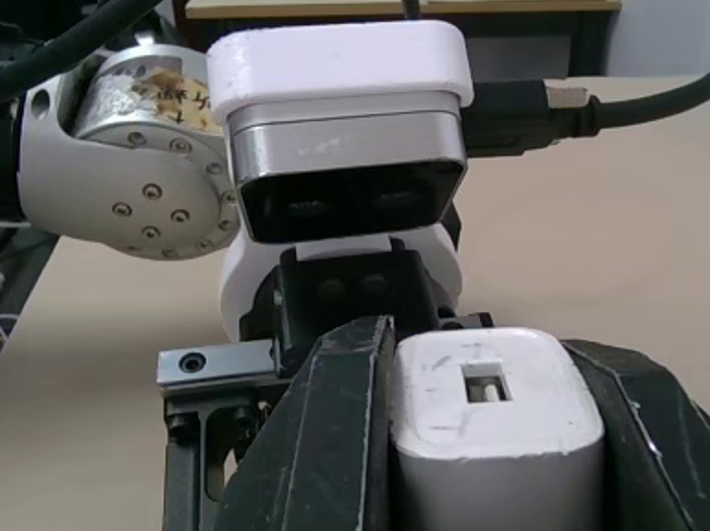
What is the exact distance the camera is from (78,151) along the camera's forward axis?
232mm

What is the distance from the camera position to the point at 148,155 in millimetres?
232

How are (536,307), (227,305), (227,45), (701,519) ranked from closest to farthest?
(701,519)
(227,45)
(227,305)
(536,307)

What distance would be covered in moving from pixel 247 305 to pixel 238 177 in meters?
0.076

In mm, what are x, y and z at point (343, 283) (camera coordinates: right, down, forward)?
(-3, 4, 172)

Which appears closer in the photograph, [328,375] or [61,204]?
[328,375]

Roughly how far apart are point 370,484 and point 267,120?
0.273 feet

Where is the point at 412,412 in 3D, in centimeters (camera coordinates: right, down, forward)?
(0.6, 1.6, 7.7)

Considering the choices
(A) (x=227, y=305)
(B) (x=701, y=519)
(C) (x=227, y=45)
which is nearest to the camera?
(B) (x=701, y=519)

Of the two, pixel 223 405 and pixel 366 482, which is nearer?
pixel 366 482

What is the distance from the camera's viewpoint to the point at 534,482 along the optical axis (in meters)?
0.068

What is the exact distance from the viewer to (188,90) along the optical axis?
24.4cm

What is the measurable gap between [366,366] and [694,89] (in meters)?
0.136

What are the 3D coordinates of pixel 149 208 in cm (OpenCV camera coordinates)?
(-6.6, -1.8, 24.1)

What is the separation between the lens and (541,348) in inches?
3.40

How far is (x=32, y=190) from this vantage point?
9.39 inches

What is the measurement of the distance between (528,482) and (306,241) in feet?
0.364

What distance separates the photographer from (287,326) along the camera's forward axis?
0.538 ft

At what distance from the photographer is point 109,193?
0.780 ft

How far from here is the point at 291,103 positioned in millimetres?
131

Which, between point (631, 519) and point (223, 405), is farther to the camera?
point (223, 405)

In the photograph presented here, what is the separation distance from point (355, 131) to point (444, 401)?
2.69 inches

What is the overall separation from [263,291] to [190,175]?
61 mm
